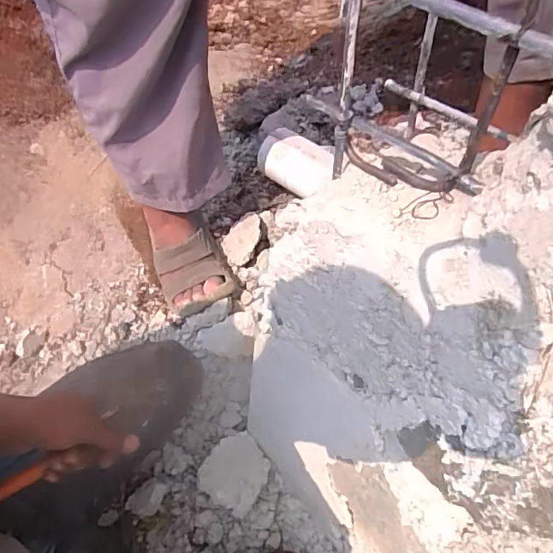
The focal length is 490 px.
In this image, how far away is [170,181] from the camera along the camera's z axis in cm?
73.5

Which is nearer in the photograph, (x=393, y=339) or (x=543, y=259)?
(x=543, y=259)

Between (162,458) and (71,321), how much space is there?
30.4 centimetres

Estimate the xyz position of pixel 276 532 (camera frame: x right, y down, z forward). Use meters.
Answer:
(-0.001, 0.366, 0.697)

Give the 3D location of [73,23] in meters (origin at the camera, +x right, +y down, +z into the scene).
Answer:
(-0.228, -0.284, 0.546)

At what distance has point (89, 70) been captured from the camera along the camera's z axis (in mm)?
608

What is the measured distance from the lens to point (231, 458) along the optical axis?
2.313 feet

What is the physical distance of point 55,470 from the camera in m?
0.472

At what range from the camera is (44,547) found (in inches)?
19.77

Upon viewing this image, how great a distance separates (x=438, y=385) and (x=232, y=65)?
103.6 centimetres

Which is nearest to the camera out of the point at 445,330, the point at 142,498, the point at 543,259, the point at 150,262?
the point at 543,259

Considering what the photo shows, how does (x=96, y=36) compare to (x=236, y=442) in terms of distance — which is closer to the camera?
(x=96, y=36)

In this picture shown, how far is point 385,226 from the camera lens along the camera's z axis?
12.73 inches

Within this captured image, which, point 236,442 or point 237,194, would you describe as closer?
point 236,442

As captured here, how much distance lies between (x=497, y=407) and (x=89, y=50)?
56.2 centimetres

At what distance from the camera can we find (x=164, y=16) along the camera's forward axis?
0.530 m

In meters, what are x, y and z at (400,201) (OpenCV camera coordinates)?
(0.084, -0.051, 0.330)

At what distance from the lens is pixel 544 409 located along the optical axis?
0.305m

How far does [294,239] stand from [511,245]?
0.188 meters

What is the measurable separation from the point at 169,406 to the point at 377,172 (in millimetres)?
492

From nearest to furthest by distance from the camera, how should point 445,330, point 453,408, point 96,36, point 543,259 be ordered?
point 543,259 < point 445,330 < point 453,408 < point 96,36

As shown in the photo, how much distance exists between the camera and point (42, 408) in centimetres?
46.4

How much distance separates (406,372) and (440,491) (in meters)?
0.125
